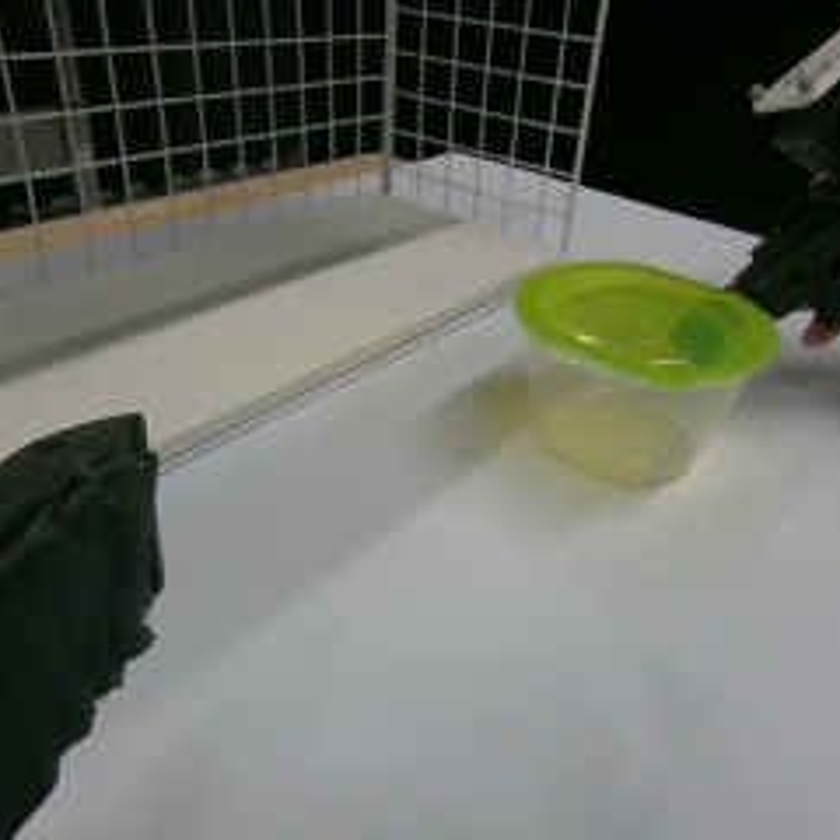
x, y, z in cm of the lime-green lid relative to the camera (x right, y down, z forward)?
(7.6, -4.5, 33.8)
